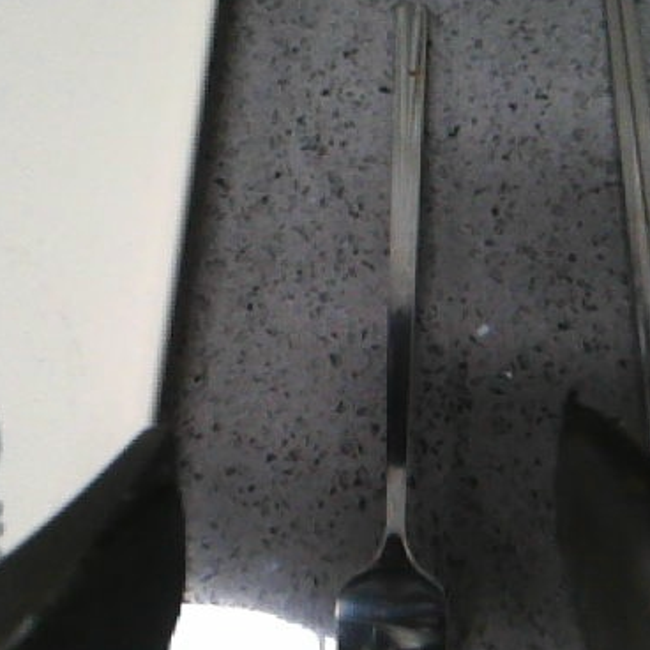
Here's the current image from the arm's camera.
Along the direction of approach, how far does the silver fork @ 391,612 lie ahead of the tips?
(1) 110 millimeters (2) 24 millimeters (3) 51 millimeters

3

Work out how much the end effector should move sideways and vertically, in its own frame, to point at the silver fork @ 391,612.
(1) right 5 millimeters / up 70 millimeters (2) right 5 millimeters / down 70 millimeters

2

